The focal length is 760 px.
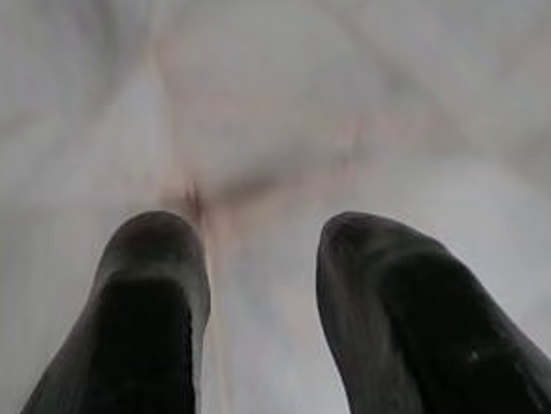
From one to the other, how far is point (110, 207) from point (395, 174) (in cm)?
26.1

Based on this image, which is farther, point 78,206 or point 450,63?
point 450,63

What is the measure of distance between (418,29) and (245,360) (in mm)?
356

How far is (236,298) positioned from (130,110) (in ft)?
0.637

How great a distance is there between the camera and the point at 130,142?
67.9 cm

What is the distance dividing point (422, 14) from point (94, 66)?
0.321m

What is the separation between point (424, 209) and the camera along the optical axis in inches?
28.02

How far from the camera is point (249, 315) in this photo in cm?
67.6

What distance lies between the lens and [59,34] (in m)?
0.685

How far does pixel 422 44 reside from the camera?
749 mm

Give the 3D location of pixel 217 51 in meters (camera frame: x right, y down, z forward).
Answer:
(-0.055, -0.143, 0.702)

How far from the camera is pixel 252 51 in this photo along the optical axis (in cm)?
70.8

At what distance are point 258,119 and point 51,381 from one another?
24.86 inches

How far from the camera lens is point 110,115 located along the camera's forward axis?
0.680m

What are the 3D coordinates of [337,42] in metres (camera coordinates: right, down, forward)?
(0.057, -0.155, 0.726)

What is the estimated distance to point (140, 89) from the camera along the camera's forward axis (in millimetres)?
686

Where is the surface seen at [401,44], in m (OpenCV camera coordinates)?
(0.118, -0.155, 0.742)

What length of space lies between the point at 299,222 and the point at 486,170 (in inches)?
7.19

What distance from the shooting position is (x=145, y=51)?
27.26 inches

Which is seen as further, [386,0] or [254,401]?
[386,0]
